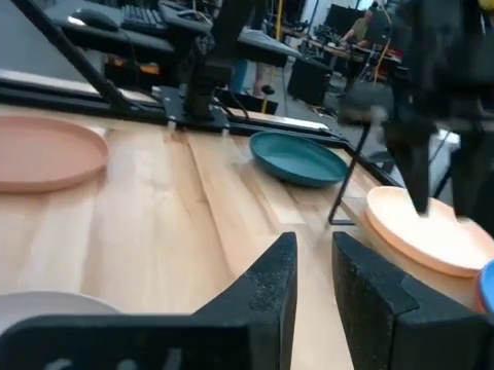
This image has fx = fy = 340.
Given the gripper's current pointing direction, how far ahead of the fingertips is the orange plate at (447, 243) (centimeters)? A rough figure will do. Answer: Around 30 centimeters forward.
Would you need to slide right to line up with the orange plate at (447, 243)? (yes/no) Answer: Yes.
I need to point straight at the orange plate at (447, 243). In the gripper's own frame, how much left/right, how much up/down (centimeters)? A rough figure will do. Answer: Move 21 centimeters right and 17 centimeters down.
